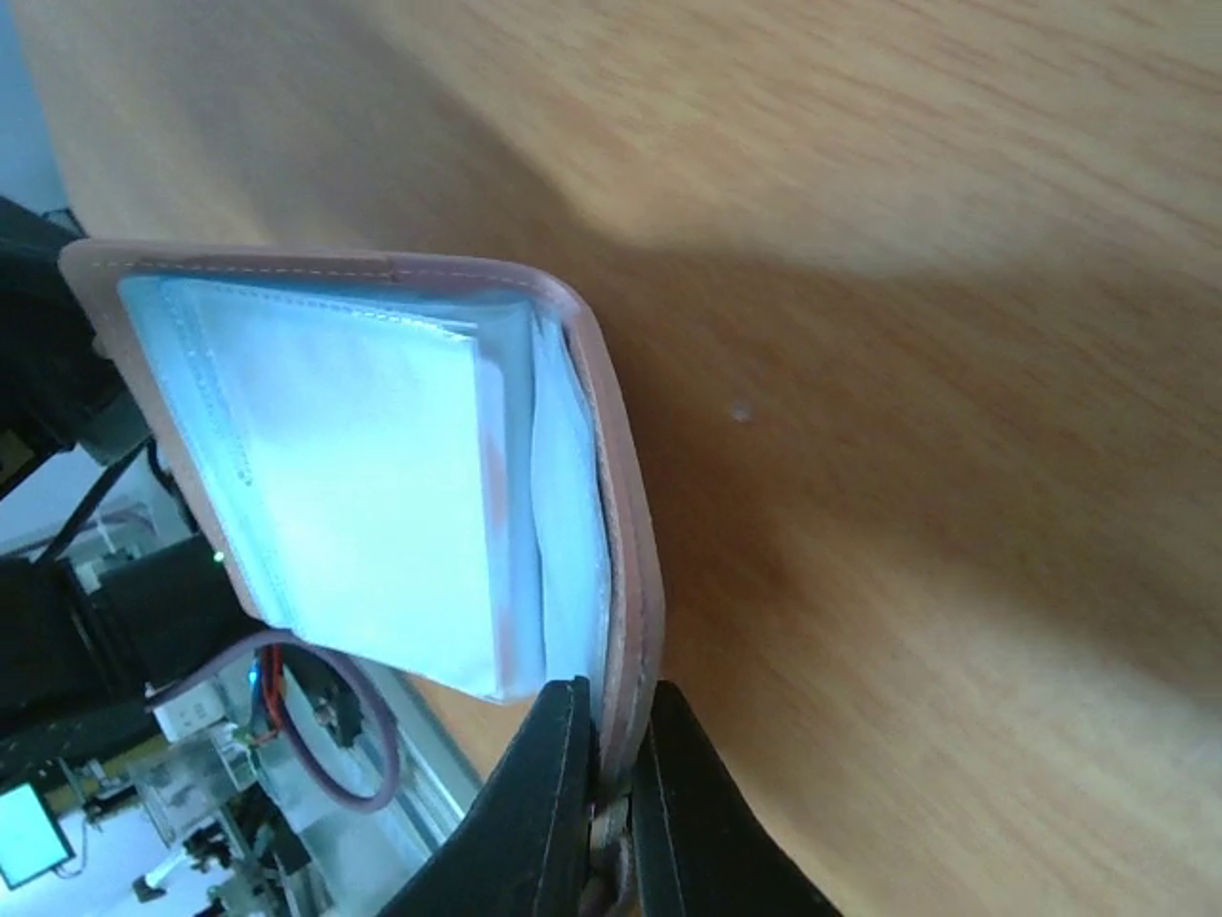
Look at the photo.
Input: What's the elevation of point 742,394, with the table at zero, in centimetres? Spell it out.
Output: Zero centimetres.
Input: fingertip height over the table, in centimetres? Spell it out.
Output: Three centimetres.
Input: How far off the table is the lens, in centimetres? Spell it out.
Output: Eight centimetres.
